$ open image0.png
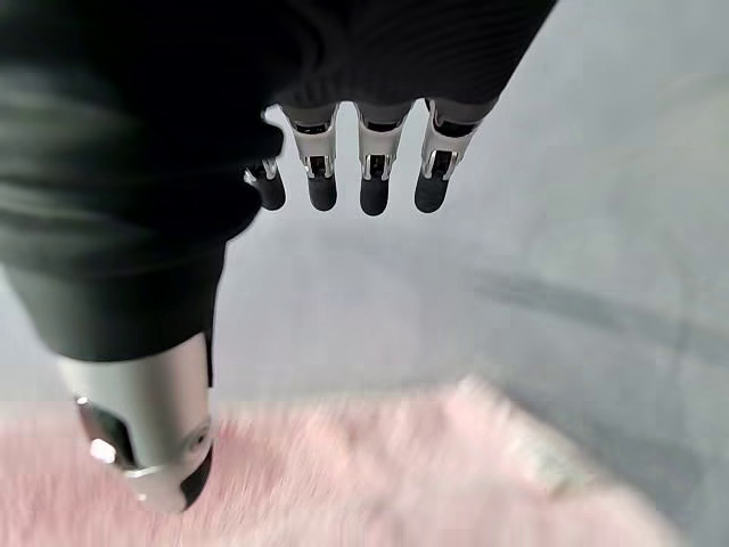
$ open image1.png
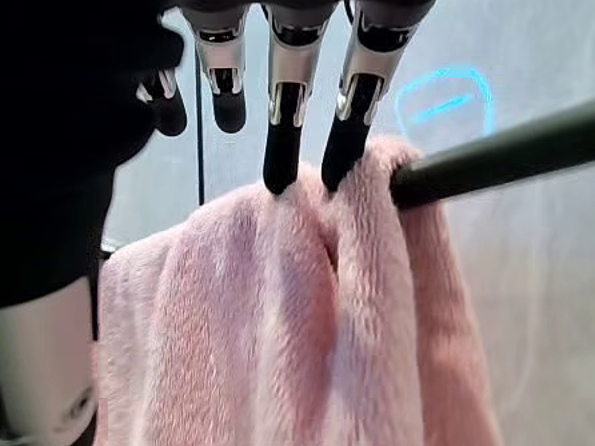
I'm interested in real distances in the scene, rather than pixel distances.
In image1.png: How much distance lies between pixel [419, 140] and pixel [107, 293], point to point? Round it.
23 cm.
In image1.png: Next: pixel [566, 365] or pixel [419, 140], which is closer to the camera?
Pixel [566, 365].
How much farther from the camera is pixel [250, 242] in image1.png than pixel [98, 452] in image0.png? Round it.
10 cm.
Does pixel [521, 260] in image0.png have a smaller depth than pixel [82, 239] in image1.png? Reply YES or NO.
NO.
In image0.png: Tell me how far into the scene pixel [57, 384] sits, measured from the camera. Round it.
22 cm.
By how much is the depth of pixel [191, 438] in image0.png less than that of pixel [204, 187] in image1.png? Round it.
42 cm.
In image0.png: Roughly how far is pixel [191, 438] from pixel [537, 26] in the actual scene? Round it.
11 cm.
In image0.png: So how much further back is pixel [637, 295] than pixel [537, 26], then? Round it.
27 cm.
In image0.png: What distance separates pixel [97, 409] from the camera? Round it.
6 cm.
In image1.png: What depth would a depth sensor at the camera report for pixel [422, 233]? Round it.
14 cm.
